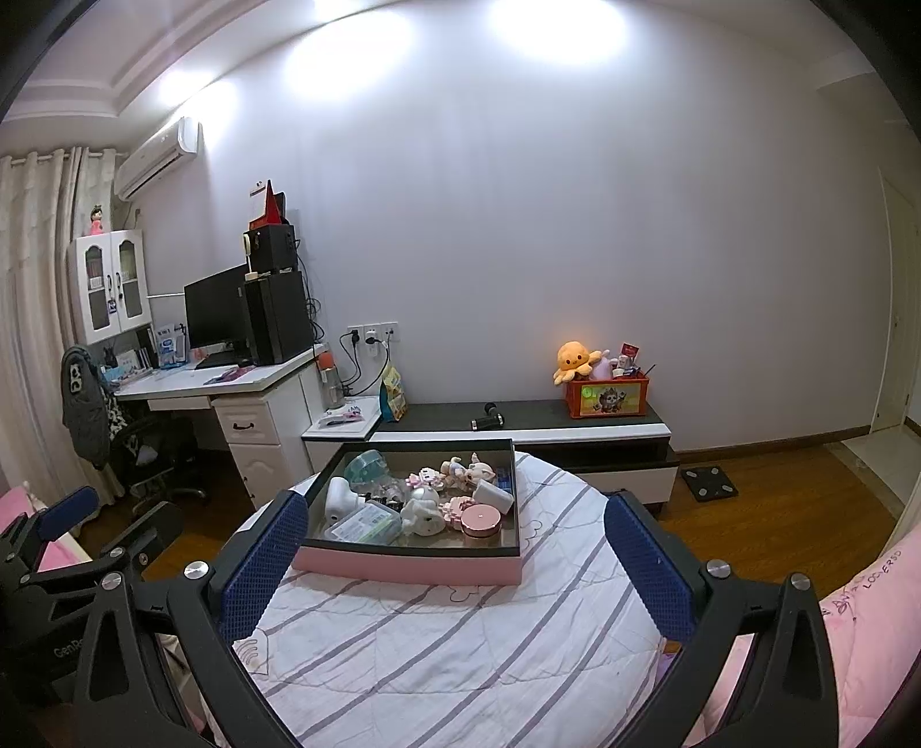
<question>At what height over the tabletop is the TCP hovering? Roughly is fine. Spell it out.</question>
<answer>Two hundred thirty-nine millimetres</answer>
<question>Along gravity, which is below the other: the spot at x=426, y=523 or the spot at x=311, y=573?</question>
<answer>The spot at x=311, y=573</answer>
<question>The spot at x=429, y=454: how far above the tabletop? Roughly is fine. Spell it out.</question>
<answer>Thirty-seven millimetres</answer>
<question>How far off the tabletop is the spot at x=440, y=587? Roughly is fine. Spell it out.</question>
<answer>Zero millimetres</answer>
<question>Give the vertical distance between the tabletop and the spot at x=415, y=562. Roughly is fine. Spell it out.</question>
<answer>Thirty-seven millimetres</answer>
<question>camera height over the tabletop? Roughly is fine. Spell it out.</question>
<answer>Three hundred eighteen millimetres</answer>
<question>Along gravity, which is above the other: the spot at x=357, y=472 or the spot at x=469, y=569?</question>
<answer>The spot at x=357, y=472</answer>
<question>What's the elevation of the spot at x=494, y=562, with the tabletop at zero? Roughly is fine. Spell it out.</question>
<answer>Thirty-seven millimetres</answer>
